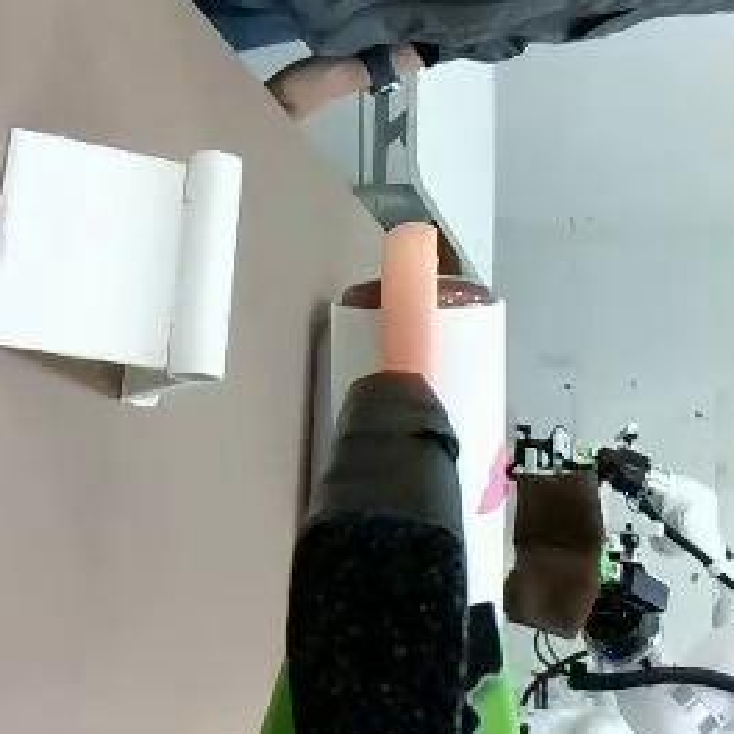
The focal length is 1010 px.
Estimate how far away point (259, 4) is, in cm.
82.7
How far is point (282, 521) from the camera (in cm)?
78.0
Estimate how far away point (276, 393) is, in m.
0.773
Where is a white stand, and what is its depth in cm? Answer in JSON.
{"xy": [115, 240], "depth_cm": 46.2}
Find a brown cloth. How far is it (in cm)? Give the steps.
Location: (560, 524)
Edges: (548, 628), (565, 473)
Apparent span = sqrt((565 - 548)^2 + (628 - 473)^2) = 156 px
True span ≈ 14.6 cm
Depth = focal length * true span / apparent span = 1010 * 14.6 / 156 = 94.5 cm
